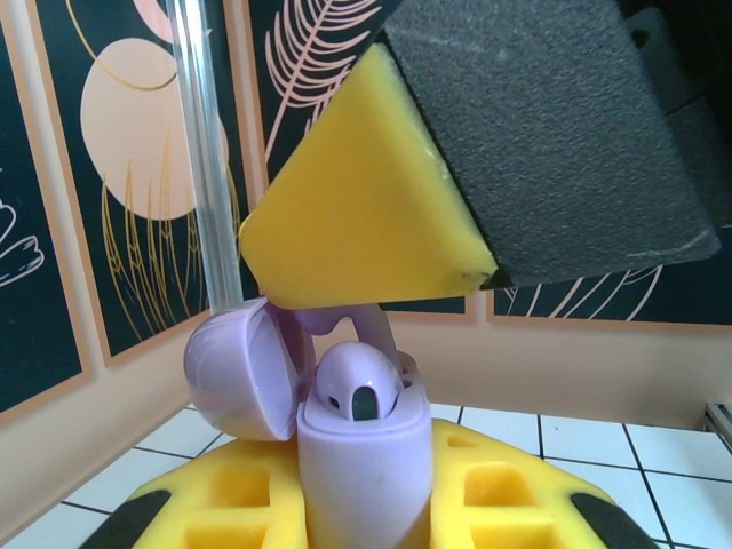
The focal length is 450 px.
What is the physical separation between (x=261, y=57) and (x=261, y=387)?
28.27 inches

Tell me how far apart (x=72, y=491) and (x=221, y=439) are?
0.170m

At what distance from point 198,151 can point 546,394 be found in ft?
2.150

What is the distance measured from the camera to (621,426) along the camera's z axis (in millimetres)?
560

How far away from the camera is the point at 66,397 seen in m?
0.529

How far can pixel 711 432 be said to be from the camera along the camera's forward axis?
1.873 feet

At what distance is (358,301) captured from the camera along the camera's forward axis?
0.067m

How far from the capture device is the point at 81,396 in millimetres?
548

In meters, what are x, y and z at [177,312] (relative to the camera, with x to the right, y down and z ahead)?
(-0.291, 0.056, 0.706)

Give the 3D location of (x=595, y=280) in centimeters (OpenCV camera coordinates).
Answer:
(31.3, 0.5, 60.7)

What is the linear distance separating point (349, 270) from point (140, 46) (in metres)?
0.715

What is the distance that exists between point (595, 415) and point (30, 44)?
2.775 ft

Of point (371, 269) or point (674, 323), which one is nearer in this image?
point (371, 269)

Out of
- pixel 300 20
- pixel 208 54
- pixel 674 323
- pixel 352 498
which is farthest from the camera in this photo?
pixel 208 54

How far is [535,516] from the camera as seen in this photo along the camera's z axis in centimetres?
5.7

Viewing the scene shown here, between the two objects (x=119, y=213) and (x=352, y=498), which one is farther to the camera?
(x=119, y=213)

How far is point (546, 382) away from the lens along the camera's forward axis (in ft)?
2.166

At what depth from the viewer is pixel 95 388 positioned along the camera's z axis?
0.565 meters

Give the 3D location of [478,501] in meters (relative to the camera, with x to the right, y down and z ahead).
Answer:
(0.018, 0.035, 0.071)

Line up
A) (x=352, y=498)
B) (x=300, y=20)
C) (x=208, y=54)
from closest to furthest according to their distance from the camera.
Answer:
(x=352, y=498)
(x=300, y=20)
(x=208, y=54)

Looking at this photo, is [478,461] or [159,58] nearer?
[478,461]

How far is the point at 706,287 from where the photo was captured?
56.8 cm
